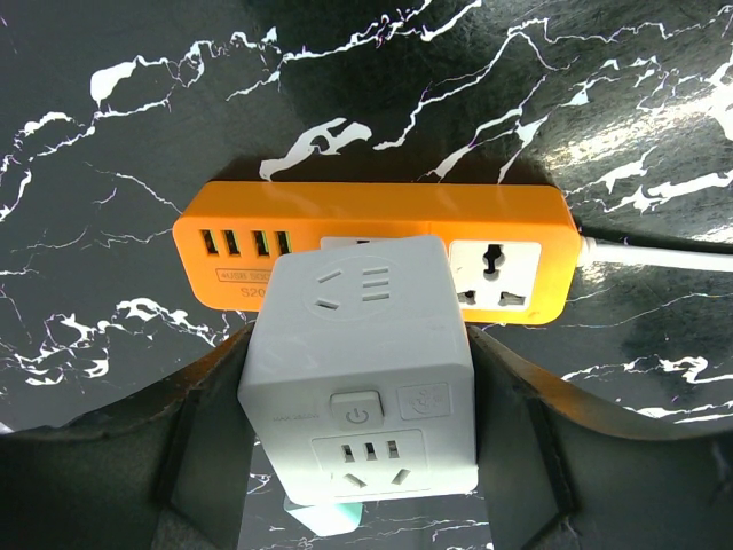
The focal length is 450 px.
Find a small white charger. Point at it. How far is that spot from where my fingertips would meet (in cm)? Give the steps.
Where the fingertips would meet: at (365, 338), depth ≈ 14.9 cm
Small white charger: at (357, 383), depth ≈ 10.7 cm
Ahead = object depth - fingertip depth = 10.7 - 14.9 = -4.2 cm
Right of the fingertips ≈ -0.1 cm
Down from the fingertips ≈ 0.5 cm
Total distance = √(ahead² + right² + down²) = √((-4.2)² + (-0.1)² + 0.5²) = 4.2 cm
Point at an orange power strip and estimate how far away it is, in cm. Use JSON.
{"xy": [237, 226], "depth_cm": 17.3}
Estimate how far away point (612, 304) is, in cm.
21.4
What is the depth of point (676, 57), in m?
0.150
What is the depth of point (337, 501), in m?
0.134
